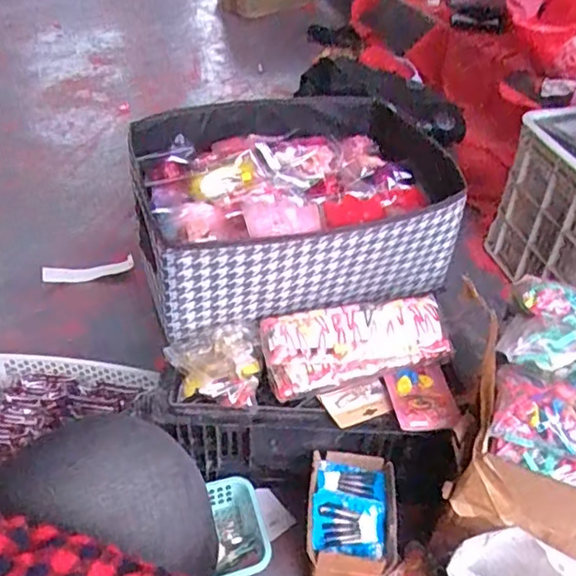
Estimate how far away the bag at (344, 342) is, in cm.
74.4
